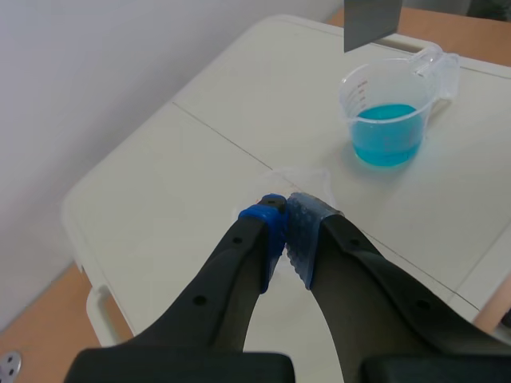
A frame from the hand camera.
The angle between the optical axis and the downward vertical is 39 degrees.
